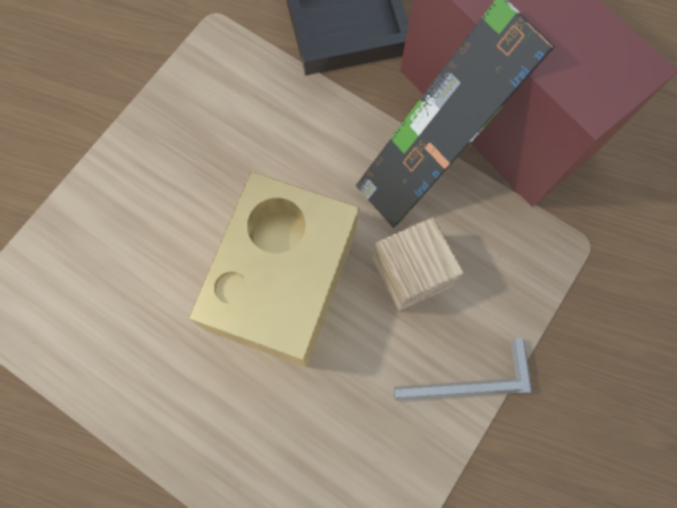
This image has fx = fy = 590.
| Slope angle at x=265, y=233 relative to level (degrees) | 0 |
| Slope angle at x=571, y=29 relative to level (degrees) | 0 |
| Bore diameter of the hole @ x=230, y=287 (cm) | 1.9 |
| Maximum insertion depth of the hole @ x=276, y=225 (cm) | 2.8 |
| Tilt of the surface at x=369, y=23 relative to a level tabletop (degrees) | 0 |
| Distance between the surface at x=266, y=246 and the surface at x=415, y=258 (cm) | 9.5 |
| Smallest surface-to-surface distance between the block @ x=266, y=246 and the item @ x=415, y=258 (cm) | 1.6 |
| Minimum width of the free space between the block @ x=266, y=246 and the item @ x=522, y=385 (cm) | 5.6 |
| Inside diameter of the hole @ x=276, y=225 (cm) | 3.5 |
